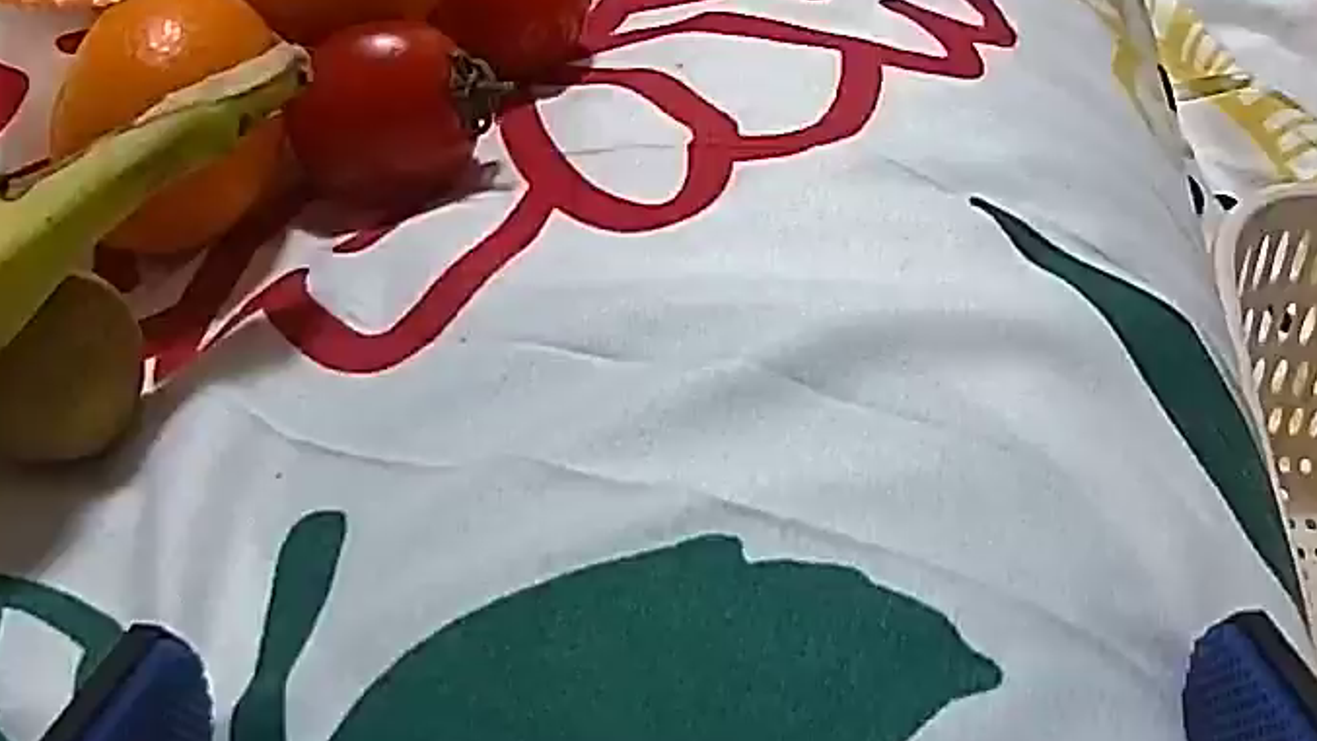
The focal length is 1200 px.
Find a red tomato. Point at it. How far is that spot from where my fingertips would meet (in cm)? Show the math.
Where the fingertips would meet: at (706, 622), depth ≈ 12.9 cm
Red tomato: at (388, 119), depth ≈ 17.2 cm
Ahead = object depth - fingertip depth = 17.2 - 12.9 = 4.3 cm
Right of the fingertips ≈ -4.7 cm
Down from the fingertips ≈ -6.2 cm
Total distance = sqrt(ahead^2 + right^2 + down^2) = sqrt(4.3^2 + (-4.7)^2 + (-6.2)^2) = 8.9 cm
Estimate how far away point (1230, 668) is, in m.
0.10
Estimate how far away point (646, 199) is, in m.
0.16
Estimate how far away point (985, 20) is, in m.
0.21
